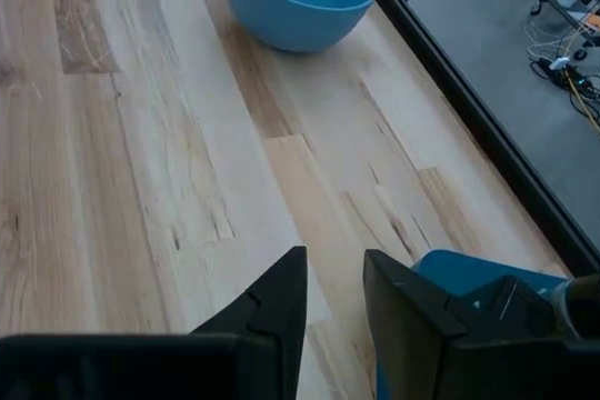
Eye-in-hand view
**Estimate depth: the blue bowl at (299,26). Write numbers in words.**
Twelve inches

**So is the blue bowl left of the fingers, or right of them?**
Left

